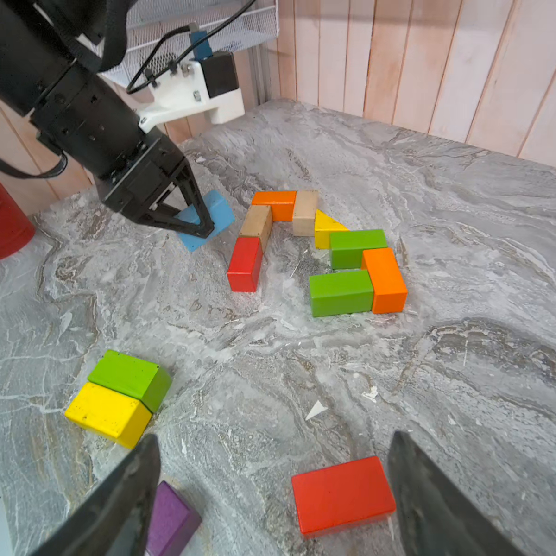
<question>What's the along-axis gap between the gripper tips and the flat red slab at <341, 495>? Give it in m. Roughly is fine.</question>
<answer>0.05</answer>
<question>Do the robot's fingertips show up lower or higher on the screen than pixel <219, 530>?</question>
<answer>Higher</answer>
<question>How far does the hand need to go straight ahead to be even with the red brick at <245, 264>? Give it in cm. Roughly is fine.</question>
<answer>25</answer>
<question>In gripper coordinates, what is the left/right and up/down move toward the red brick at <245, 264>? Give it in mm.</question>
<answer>left 38 / down 57</answer>
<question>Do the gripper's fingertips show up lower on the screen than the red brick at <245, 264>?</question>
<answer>Yes</answer>
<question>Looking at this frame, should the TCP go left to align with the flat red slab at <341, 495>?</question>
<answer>No</answer>
